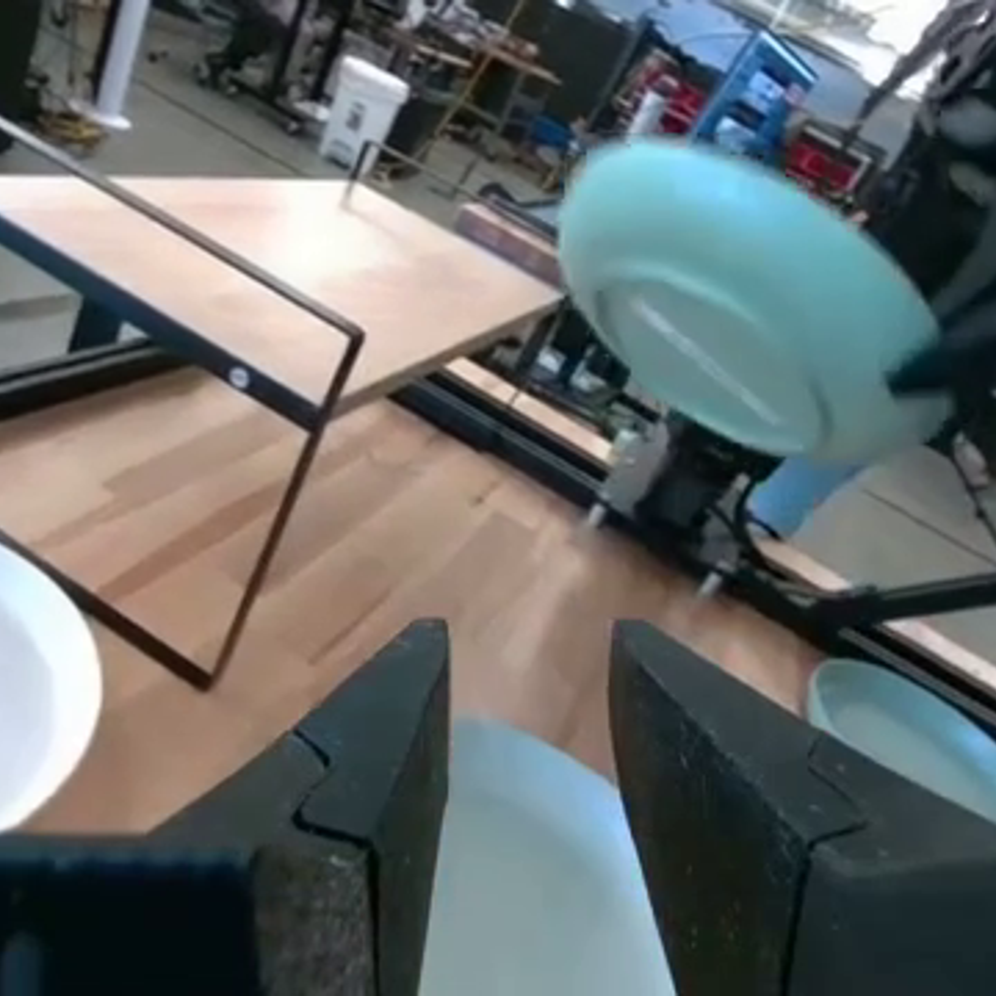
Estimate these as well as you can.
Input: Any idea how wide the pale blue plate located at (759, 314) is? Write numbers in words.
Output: Seven inches
